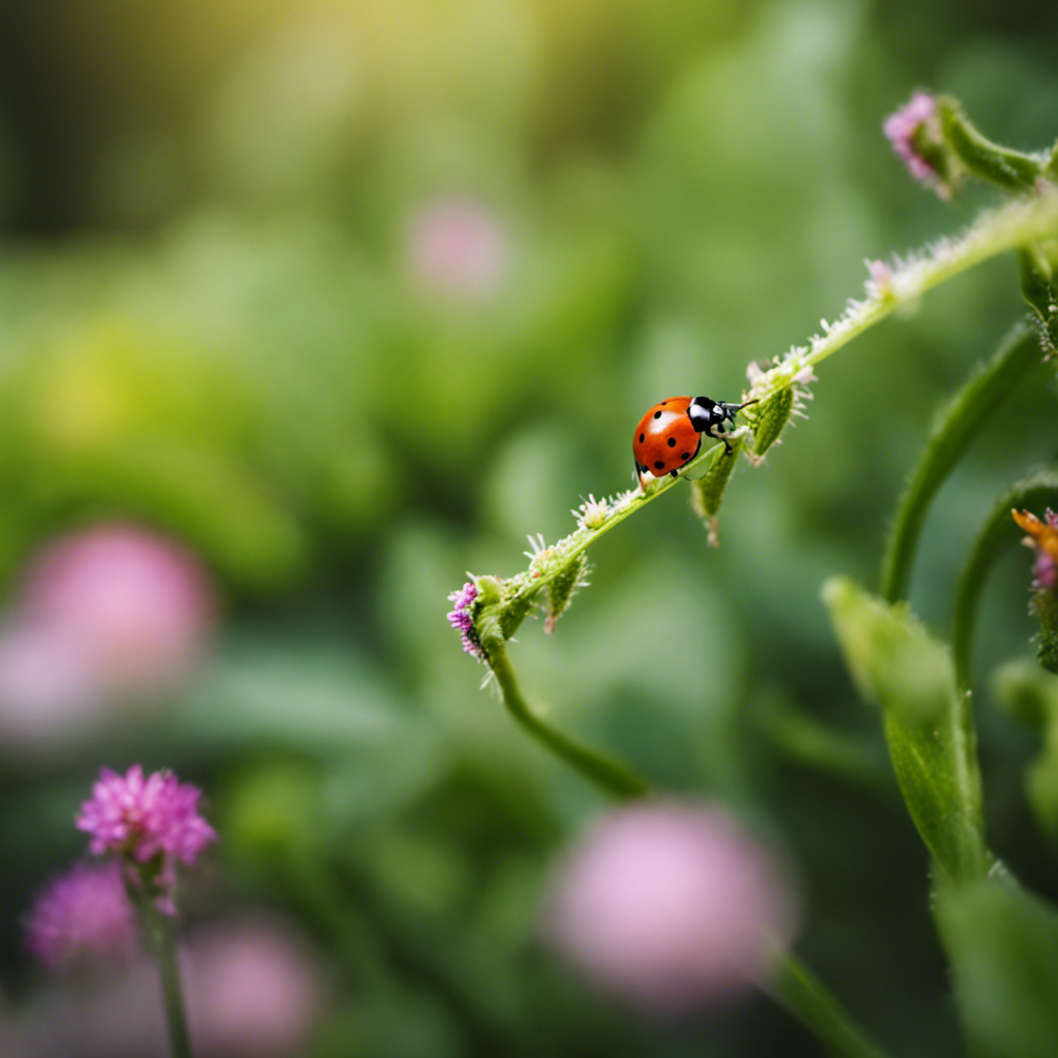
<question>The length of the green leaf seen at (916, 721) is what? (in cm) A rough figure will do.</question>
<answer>2</answer>
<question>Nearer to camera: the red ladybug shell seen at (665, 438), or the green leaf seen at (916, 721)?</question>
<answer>green leaf</answer>
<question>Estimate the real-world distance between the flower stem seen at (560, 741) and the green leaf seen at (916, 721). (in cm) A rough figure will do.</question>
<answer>2</answer>
